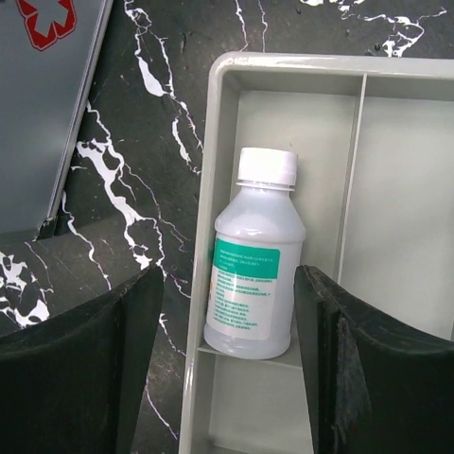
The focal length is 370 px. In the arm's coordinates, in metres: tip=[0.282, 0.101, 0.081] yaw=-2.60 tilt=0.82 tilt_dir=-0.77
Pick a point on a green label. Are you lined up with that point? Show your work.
Green label: pixel (256, 254)
Going straight down, the gripper lands at: (242, 262)
Error right in the image ~ 0.007 m
Error up in the image ~ 0.004 m
Image right, in the arm's axes = (cos(yaw), sin(yaw)) = (cos(-2.60), sin(-2.60)) = (-0.857, -0.516)
Image up, in the arm's axes = (-sin(yaw), cos(yaw)) = (0.516, -0.857)
Move = error right * image right + error up * image up = 0.007 * (-0.857, -0.516) + 0.004 * (0.516, -0.857) = (-0.004, -0.007) m
Goal = tip + move = (0.282, 0.101) + (-0.004, -0.007) = (0.278, 0.094) m
Length of the move = sqrt((-0.004)**2 + (-0.007)**2) = 0.008 m
Lined up (within 0.02 m)? 0.008 < 0.02, so yes
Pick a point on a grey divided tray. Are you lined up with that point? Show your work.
Grey divided tray: pixel (419, 179)
Going straight down, the gripper lands at: (242, 262)
Error right in the image ~ 0.083 m
Error up in the image ~ 0.040 m
Image right, in the arm's axes = (cos(yaw), sin(yaw)) = (cos(-2.60), sin(-2.60)) = (-0.857, -0.516)
Image up, in the arm's axes = (-sin(yaw), cos(yaw)) = (0.516, -0.857)
Move = error right * image right + error up * image up = 0.083 * (-0.857, -0.516) + 0.040 * (0.516, -0.857) = (-0.050, -0.077) m
Goal = tip + move = (0.282, 0.101) + (-0.050, -0.077) = (0.232, 0.024) m
Length of the move = sqrt((-0.050)**2 + (-0.077)**2) = 0.092 m
Lined up (within 0.02 m)? 0.092 >= 0.02, so no
